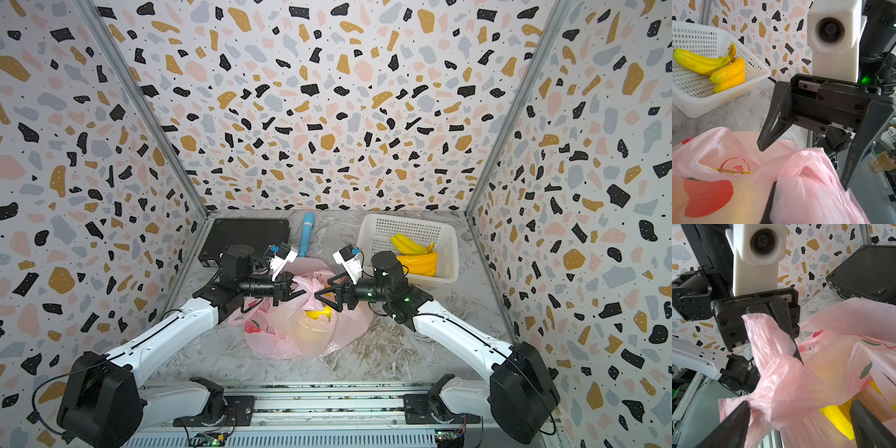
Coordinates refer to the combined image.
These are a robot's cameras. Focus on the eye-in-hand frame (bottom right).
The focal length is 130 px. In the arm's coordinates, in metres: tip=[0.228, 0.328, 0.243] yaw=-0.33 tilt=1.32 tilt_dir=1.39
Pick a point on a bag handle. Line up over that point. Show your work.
Bag handle: at (764, 335)
Spot straight below the gripper: (858, 444)
Gap right in the image: about -0.013 m
Gap up in the image: about 0.043 m
Image right, in the arm's axes = (cos(yaw), sin(yaw)) = (cos(-0.33), sin(-0.33)) = (0.946, -0.324)
Image up, in the arm's axes = (-sin(yaw), cos(yaw)) = (0.324, 0.946)
Move = gap right * image right + gap up * image up = -0.013 * (0.946, -0.324) + 0.043 * (0.324, 0.946) = (0.002, 0.045) m
New position = tip + move = (0.228, 0.328) + (0.002, 0.045) = (0.230, 0.373) m
Distance to move = sqrt(0.002^2 + 0.045^2) = 0.045 m
Lined up before the move (within 0.02 m)? 0.045 >= 0.02, so no
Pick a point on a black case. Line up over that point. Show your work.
Black case: at (886, 268)
Spot straight below the gripper: (858, 444)
Gap right in the image: about 0.207 m
Gap up in the image: about 0.366 m
Image right, in the arm's axes = (cos(yaw), sin(yaw)) = (cos(-0.33), sin(-0.33)) = (0.946, -0.324)
Image up, in the arm's axes = (-sin(yaw), cos(yaw)) = (0.324, 0.946)
Move = gap right * image right + gap up * image up = 0.207 * (0.946, -0.324) + 0.366 * (0.324, 0.946) = (0.314, 0.279) m
New position = tip + move = (0.228, 0.328) + (0.314, 0.279) = (0.542, 0.607) m
Distance to move = sqrt(0.314^2 + 0.279^2) = 0.420 m
Lined up before the move (within 0.02 m)? 0.420 >= 0.02, so no
